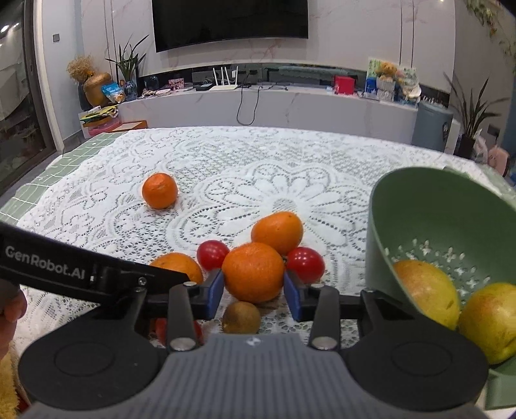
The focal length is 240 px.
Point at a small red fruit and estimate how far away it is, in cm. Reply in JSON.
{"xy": [303, 261], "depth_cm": 17.8}
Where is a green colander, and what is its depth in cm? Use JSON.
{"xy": [434, 216], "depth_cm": 19.3}
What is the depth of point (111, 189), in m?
0.323
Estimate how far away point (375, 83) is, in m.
1.402
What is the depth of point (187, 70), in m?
1.733
